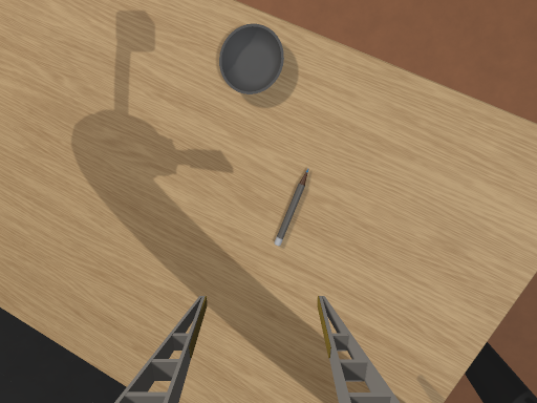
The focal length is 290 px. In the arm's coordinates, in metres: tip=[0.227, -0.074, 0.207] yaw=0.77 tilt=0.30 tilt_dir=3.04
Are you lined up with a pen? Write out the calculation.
Pen: at (291, 210)
Where the gripper would land: (298, 225)
Gap right in the image ≈ -0.009 m
Gap up in the image ≈ 0.020 m
Image right, in the arm's axes = (cos(yaw), sin(yaw)) = (cos(0.77), sin(0.77)) = (0.718, 0.696)
Image up, in the arm's axes = (-sin(yaw), cos(yaw)) = (-0.696, 0.718)
Move = gap right × image right + gap up × image up = -0.009 × (0.718, 0.696) + 0.020 × (-0.696, 0.718) = (-0.020, 0.008) m
Target = tip + move = (0.227, -0.074) + (-0.020, 0.008) = (0.207, -0.066) m
Length of the move = √((-0.020)² + 0.008²) = 0.022 m
Lined up (within 0.02 m)? 0.022 ≥ 0.02, so no
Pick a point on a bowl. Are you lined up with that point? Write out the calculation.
Bowl: at (251, 59)
Where the gripper would land: (298, 225)
Gap right in the image ≈ -0.059 m
Gap up in the image ≈ 0.201 m
Image right, in the arm's axes = (cos(yaw), sin(yaw)) = (cos(0.77), sin(0.77)) = (0.718, 0.696)
Image up, in the arm's axes = (-sin(yaw), cos(yaw)) = (-0.696, 0.718)
Move = gap right × image right + gap up × image up = -0.059 × (0.718, 0.696) + 0.201 × (-0.696, 0.718) = (-0.182, 0.103) m
Target = tip + move = (0.227, -0.074) + (-0.182, 0.103) = (0.045, 0.029) m
Length of the move = √((-0.182)² + 0.103²) = 0.209 m
Lined up (within 0.02 m)? 0.209 ≥ 0.02, so no
